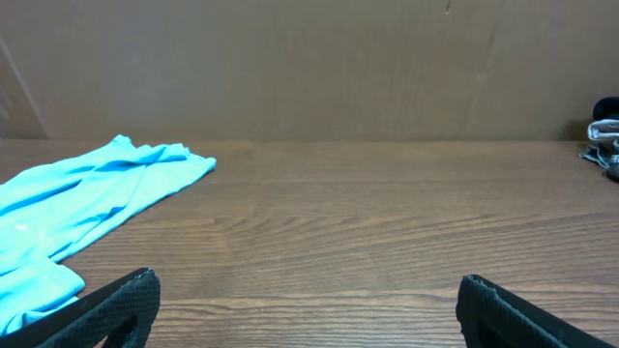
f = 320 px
Distance between end-effector fingertips and the blue cloth at column 70, row 198 in centimetres? Just the number.
43.7
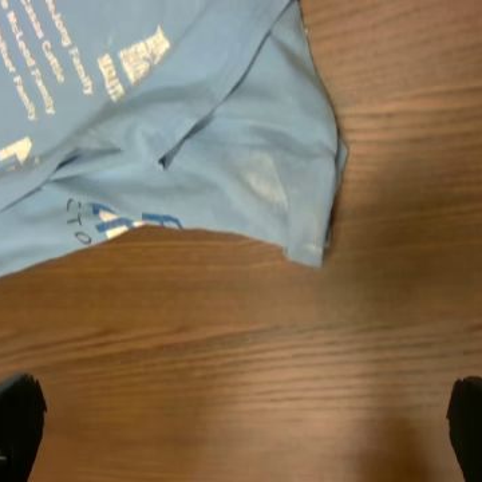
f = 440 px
Distance between end-effector fingertips and the blue garment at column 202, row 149 in centimetres? Just the number.
26.7
